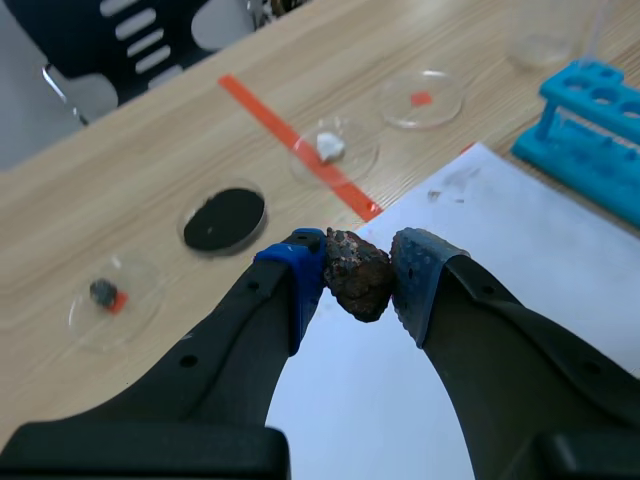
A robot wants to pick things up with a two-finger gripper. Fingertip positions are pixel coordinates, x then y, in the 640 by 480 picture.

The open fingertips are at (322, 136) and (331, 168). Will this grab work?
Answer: Yes

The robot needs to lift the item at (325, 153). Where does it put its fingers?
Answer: [[308, 157], [354, 145]]

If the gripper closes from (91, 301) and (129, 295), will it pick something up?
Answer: Yes

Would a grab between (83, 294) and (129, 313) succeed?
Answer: Yes

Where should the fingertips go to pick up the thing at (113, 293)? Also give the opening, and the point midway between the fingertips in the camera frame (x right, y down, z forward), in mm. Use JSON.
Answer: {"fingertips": [[87, 302], [132, 294]], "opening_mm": 45, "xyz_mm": [-194, 46, 354]}

